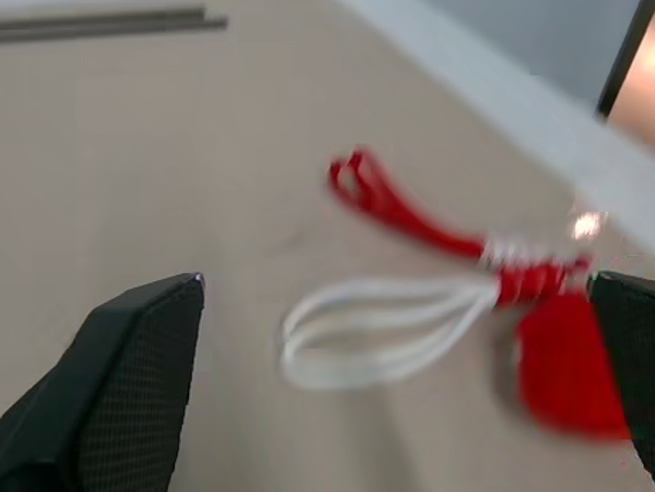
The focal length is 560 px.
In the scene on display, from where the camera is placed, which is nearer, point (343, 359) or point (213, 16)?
point (343, 359)

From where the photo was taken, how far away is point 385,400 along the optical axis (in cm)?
20.5

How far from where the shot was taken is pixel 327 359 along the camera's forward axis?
21.6 centimetres

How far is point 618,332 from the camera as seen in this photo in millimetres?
91

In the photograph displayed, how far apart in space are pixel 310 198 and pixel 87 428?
0.239 metres

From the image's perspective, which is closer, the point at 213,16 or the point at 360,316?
the point at 360,316

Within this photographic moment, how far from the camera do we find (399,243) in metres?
0.265

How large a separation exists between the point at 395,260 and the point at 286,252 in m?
0.050

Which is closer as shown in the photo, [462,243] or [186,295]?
[186,295]

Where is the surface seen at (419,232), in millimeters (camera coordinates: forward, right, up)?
(260, 43, 6)

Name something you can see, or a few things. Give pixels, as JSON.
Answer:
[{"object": "red bulb", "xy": [569, 361]}, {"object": "red-and-white cord", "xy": [391, 322]}]

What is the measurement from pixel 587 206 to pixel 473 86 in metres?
0.161

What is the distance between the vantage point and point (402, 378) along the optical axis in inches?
8.33

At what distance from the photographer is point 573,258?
0.884 feet

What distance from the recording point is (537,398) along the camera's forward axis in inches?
7.42

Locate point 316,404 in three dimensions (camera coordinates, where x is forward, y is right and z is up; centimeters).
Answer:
(20.1, -0.4, -5.6)

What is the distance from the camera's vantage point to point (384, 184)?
0.928 feet

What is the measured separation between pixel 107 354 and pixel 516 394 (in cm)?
17.6
